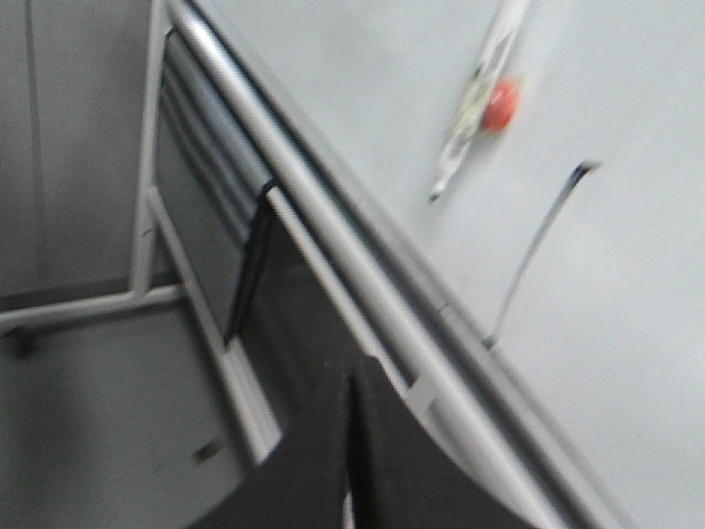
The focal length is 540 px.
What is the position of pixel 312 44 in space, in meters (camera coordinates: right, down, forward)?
(-0.040, -0.189, 0.491)

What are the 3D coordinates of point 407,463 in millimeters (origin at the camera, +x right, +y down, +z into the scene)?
(7, 29, 74)

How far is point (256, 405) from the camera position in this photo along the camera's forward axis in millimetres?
745

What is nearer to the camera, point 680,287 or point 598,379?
point 680,287

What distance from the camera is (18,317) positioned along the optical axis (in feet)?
3.696

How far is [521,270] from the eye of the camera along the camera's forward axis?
330 millimetres

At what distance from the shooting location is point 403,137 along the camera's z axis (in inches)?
15.88

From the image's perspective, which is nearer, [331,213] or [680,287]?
[680,287]

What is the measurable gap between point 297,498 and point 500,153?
0.974 feet

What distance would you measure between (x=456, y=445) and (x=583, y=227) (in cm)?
19.9

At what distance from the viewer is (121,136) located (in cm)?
97.7

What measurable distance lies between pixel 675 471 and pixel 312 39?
423 mm

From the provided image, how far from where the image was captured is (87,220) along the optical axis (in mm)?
1069

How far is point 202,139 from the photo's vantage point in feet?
2.438

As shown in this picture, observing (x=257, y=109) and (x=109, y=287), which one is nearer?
(x=257, y=109)

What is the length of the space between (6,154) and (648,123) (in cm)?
97.3

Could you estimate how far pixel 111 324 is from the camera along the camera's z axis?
125.0cm

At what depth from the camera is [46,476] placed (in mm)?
968

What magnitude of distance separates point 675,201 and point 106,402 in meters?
1.130

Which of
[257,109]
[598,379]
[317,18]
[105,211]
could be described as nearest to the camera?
[598,379]

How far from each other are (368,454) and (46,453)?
3.717 ft

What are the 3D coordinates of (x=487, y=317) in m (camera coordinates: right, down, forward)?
(0.087, 0.043, 0.359)

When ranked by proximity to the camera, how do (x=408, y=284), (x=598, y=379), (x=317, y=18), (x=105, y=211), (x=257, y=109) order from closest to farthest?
(x=598, y=379) < (x=408, y=284) < (x=317, y=18) < (x=257, y=109) < (x=105, y=211)
